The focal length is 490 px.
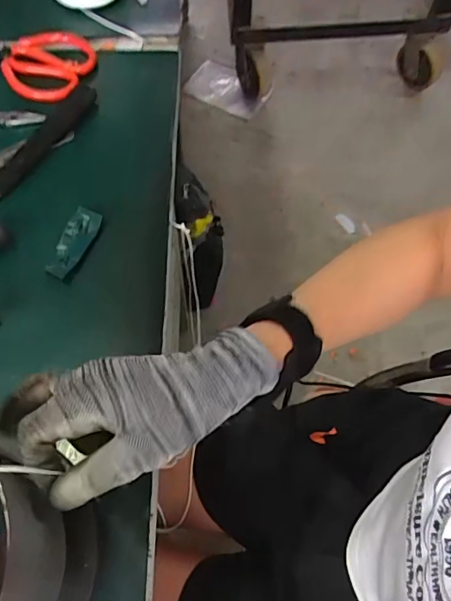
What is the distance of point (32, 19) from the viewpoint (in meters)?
0.599

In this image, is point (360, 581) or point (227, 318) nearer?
point (360, 581)

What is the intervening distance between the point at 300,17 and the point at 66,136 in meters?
1.643

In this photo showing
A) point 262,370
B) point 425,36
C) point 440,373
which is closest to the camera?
point 262,370

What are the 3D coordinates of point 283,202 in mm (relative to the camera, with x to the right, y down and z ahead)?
(142, -240, 1287)

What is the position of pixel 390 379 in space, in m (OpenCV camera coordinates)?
(0.206, 0.101, 0.620)

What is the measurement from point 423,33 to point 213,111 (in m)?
0.619

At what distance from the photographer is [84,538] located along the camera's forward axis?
32.0 cm

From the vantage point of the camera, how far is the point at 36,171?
0.501m

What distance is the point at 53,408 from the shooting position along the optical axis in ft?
0.831

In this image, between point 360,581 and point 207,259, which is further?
point 207,259

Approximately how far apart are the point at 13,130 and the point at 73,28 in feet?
0.496

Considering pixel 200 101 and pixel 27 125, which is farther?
pixel 200 101

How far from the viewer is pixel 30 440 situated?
0.816ft

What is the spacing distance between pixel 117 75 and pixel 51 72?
7.3 centimetres

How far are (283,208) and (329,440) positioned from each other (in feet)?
2.851

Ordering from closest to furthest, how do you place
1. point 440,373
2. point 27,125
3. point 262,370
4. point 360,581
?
point 262,370, point 360,581, point 27,125, point 440,373

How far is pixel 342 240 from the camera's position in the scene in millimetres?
1386

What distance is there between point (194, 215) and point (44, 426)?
742 mm

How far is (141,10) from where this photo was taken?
601 mm

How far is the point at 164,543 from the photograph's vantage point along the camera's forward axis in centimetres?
55.3

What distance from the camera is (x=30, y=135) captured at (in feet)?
1.691

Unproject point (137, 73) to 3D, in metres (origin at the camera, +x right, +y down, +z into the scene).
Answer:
(-0.095, -0.235, 0.542)
